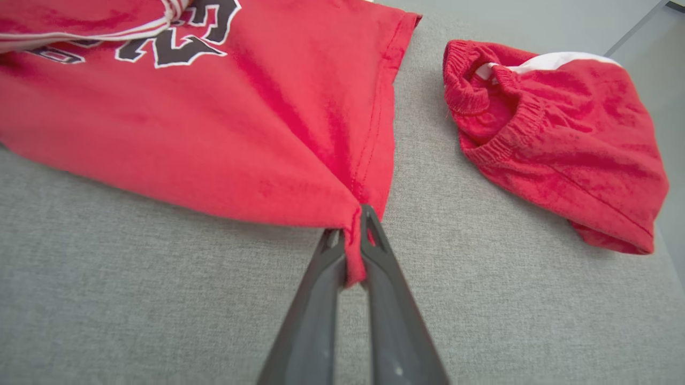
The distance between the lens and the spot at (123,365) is 12 centimetres.
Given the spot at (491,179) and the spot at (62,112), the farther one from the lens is the spot at (491,179).
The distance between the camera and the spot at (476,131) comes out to 20 centimetres.
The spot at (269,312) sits 14 centimetres from the camera.
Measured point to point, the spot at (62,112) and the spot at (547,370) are 32 centimetres apart.
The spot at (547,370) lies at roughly 15 centimetres from the camera.
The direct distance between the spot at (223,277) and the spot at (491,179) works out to 19 centimetres.
